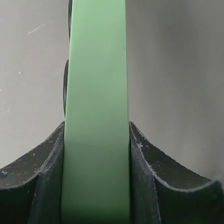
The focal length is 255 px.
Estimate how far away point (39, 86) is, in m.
0.262
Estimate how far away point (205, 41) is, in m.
0.192
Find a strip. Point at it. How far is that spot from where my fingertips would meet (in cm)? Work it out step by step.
Where the fingertips would meet: at (98, 126), depth ≈ 14.9 cm
Strip: at (98, 32), depth ≈ 12.5 cm
Ahead = object depth - fingertip depth = 12.5 - 14.9 = -2.4 cm
Right of the fingertips ≈ 0.1 cm
Down from the fingertips ≈ -5.0 cm
Total distance = √(ahead² + right² + down²) = √((-2.4)² + 0.1² + (-5.0)²) = 5.5 cm
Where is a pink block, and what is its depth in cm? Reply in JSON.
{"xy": [97, 90], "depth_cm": 11.5}
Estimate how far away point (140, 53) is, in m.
0.214
